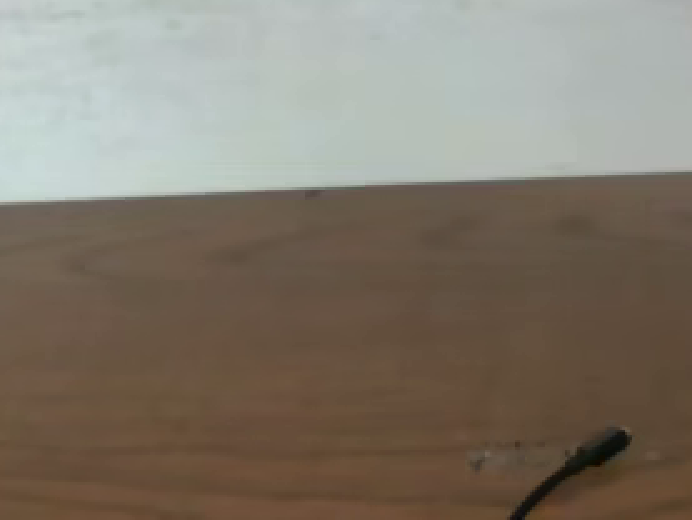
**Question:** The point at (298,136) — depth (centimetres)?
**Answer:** Approx. 59.5 cm.

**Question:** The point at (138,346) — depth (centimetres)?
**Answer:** Approx. 44.8 cm.

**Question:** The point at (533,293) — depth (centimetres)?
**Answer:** Approx. 46.1 cm.

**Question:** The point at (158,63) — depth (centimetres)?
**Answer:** Approx. 58.0 cm.

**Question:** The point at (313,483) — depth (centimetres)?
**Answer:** Approx. 34.0 cm.

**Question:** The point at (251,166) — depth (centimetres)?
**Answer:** Approx. 60.8 cm.

